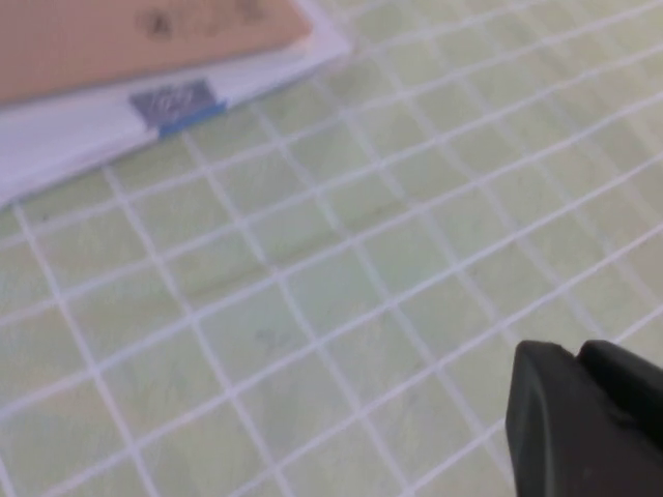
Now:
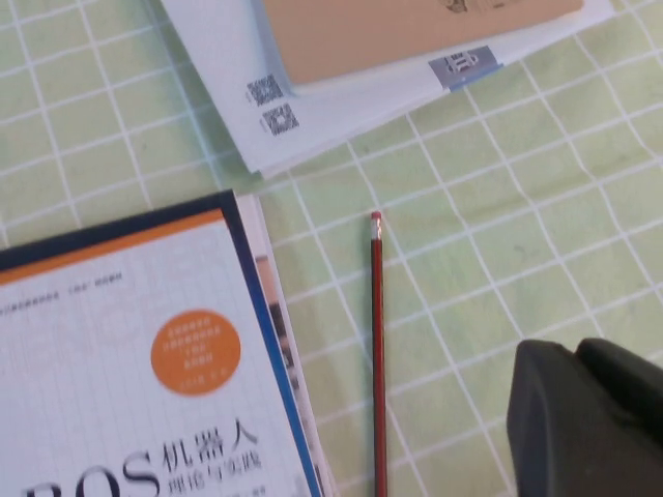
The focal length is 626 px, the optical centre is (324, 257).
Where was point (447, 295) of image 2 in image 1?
[162, 416]
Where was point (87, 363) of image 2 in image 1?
out of view
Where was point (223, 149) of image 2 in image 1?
out of view
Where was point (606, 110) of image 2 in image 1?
[356, 157]
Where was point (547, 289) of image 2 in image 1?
[303, 386]
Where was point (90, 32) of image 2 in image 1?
out of view
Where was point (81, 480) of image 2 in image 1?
out of view
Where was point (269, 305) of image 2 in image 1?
out of view
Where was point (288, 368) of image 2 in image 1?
out of view
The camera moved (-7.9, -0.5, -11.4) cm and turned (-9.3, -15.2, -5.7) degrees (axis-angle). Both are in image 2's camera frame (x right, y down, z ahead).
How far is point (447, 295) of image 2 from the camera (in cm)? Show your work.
Same point in image 1: (162, 416)
Lens distortion: small
Without the rotation = (162, 416) rotated by (9.3, 15.2, 5.7) degrees = (324, 300)
Parallax in x = 324 - 447 = -123 px
Pixels from centre = 324 - 324 = 0 px
Depth = (focal length * move right - pixels from centre * move ahead) / parallax = (626 * (-7.9) - 0 * (-11.4)) / (-123) = (-4945.4 - 0) / (-123) = -4945.4 / (-123) = 40.2 cm
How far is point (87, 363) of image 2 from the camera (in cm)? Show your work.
Same point in image 1: out of view, so can't triangulate
Depth ~ 36.1 cm
